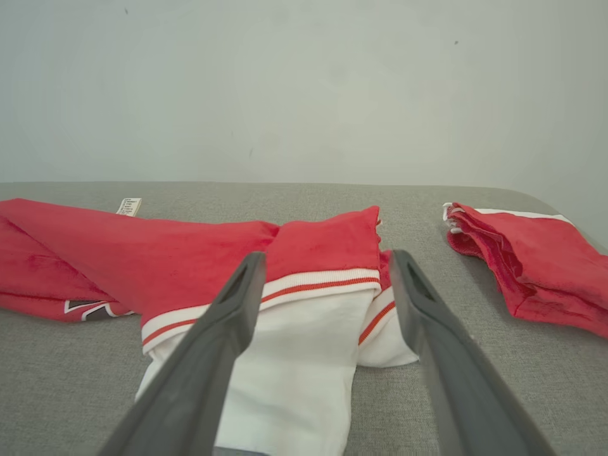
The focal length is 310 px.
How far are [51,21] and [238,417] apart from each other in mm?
736

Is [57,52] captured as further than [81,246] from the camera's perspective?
Yes

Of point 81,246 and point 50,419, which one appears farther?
point 81,246

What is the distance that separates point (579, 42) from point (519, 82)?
0.381ft

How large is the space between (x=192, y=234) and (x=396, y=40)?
50.8cm

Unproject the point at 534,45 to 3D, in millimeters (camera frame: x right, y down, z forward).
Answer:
(409, -327, 517)

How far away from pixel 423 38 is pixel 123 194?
0.538 metres

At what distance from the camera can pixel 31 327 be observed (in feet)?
0.787

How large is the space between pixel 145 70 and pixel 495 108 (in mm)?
655

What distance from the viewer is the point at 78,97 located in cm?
63.7

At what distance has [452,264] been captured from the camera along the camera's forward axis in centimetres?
27.9

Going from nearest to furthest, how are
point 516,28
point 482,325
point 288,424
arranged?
point 288,424, point 482,325, point 516,28

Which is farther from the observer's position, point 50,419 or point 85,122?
point 85,122

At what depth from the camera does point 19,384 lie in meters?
0.204

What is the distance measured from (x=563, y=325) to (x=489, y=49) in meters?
0.521

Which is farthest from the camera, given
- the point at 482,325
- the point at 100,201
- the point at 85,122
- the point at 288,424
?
the point at 85,122

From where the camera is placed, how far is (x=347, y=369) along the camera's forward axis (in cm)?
18.3

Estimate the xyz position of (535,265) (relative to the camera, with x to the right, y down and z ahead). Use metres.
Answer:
(0.165, 0.026, 0.200)

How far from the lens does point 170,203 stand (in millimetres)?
408

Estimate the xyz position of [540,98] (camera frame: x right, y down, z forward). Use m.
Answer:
(0.451, -0.250, 0.553)

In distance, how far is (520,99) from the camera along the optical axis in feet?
1.831

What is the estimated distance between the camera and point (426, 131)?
1.976 feet

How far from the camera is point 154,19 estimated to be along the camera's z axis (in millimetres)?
567
